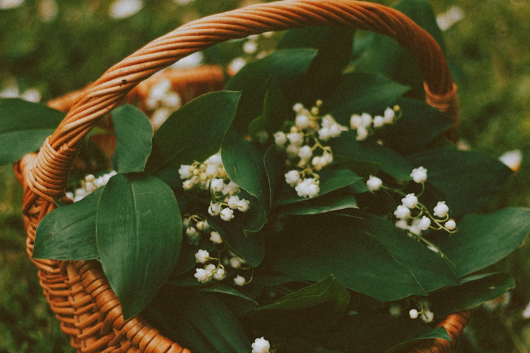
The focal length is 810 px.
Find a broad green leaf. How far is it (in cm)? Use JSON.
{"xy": [359, 255], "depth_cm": 42.4}
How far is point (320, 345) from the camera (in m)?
0.424
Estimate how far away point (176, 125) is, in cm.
43.1
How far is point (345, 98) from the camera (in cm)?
48.8
